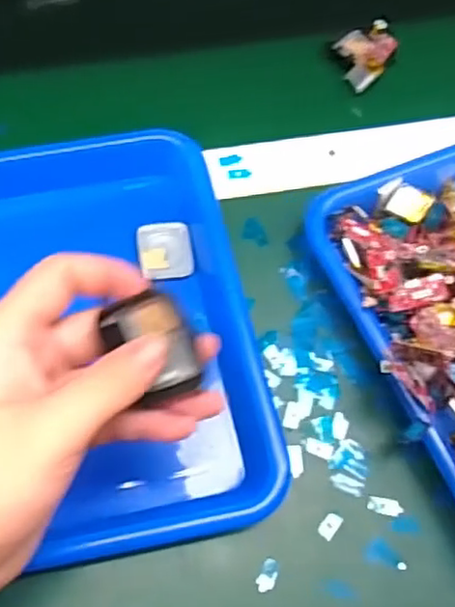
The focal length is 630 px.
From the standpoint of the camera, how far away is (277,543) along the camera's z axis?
34.1 centimetres

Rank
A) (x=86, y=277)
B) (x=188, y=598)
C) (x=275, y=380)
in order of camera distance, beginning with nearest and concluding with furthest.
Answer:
(x=86, y=277)
(x=188, y=598)
(x=275, y=380)

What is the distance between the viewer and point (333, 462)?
1.182 feet

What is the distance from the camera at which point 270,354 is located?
383mm

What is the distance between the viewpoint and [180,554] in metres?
0.333

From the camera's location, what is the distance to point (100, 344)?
0.819 ft

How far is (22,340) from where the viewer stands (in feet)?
0.750

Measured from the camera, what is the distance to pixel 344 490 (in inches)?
13.96

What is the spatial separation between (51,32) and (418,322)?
0.860 m

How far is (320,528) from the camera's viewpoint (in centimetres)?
34.6

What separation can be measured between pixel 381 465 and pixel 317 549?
6.2cm

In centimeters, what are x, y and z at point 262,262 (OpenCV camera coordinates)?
(2.0, -2.6, 40.9)

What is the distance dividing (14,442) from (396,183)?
29.4 centimetres

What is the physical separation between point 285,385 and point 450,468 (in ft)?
0.318

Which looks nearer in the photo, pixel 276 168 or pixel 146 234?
pixel 146 234

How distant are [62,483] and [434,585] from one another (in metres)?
0.229

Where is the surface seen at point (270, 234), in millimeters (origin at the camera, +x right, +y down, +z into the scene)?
(26, -44, 418)

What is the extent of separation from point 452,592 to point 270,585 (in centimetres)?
9.6

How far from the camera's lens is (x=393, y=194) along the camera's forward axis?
1.338 feet

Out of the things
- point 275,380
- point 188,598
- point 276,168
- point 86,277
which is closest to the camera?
point 86,277

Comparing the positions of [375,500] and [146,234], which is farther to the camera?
[146,234]

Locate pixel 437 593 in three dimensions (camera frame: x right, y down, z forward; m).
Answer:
(0.108, 0.154, 0.341)

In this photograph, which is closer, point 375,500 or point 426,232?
point 375,500
